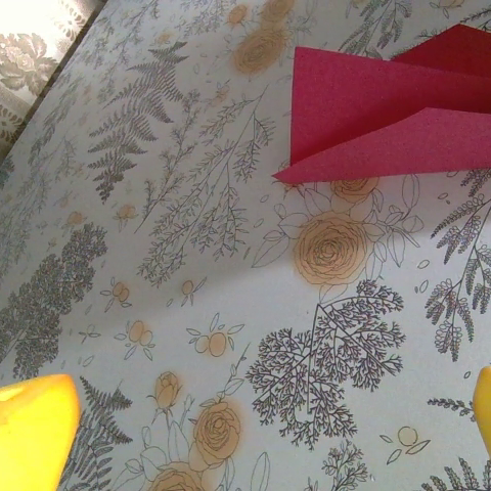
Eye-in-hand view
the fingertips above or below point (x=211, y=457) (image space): above
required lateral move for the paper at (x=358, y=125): right
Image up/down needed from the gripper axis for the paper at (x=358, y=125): up
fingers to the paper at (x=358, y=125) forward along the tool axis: 11.8 cm
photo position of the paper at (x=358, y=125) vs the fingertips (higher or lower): higher
